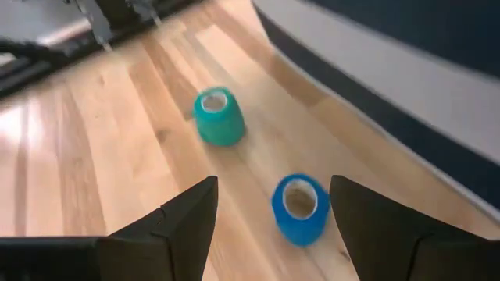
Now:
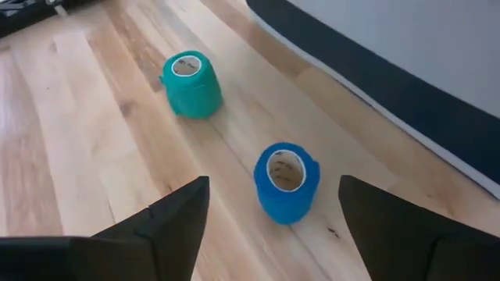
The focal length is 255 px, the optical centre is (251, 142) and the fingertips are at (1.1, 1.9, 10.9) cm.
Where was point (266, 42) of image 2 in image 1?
[286, 73]
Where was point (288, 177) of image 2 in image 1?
[302, 205]
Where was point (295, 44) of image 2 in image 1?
[311, 75]
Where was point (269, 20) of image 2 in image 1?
[287, 53]
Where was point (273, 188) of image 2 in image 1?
[288, 214]
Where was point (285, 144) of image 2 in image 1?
[301, 176]
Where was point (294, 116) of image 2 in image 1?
[311, 145]
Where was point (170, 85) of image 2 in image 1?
[200, 119]
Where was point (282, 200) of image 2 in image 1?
[296, 225]
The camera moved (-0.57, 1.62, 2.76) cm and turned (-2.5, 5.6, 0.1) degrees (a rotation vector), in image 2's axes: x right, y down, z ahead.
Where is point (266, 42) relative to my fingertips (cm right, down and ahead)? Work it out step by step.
Match in image 1: (286, 73)
Lens distortion: small
With the camera's turn undone = (286, 73) rotated by (2.5, -5.6, -0.1) degrees = (261, 62)
Parallax in y = 62 − 42 = 20 px
Pixels from centre = 62 − 142 = -80 px
Depth = (focal length × move down − pixels from centre × move ahead) ÷ parallax = (255 × 1.62 − (-80) × 2.76) ÷ 20 = (413.1 − (-220.8)) ÷ 20 = 633.9 ÷ 20 = 31.7 cm
Right of the camera ≈ 2.0 cm
Down from the camera ≈ -12.5 cm
From the fingertips = (right, down, depth) − fingertips = (2.0, -12.5, 31.7) − (1.1, 1.9, 10.9) = (0.9, -14.4, 20.8) cm
Between the fingers? no
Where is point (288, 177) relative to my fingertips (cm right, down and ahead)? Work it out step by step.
Match in image 1: (302, 205)
Lens distortion: small
With the camera's turn undone = (302, 205) rotated by (2.5, -5.6, -0.1) degrees = (276, 192)
Parallax in y = 192 − 177 = 15 px
Pixels from centre = 192 − 142 = 50 px
Depth = (focal length × move down − pixels from centre × move ahead) ÷ parallax = (255 × 1.62 − 50 × 2.76) ÷ 15 = (413.1 − 138) ÷ 15 = 275.1 ÷ 15 = 18.3 cm
Right of the camera = (x − centre x) × depth ÷ focal length = (288 − 251) × 18.3 ÷ 255 = 2.7 cm
Down from the camera = (y − centre y) × depth ÷ focal length = (177 − 142) × 18.3 ÷ 255 = 2.5 cm
From the fingertips = (right, down, depth) − fingertips = (2.7, 2.5, 18.3) − (1.1, 1.9, 10.9) = (1.6, 0.6, 7.4) cm
Between the fingers? no
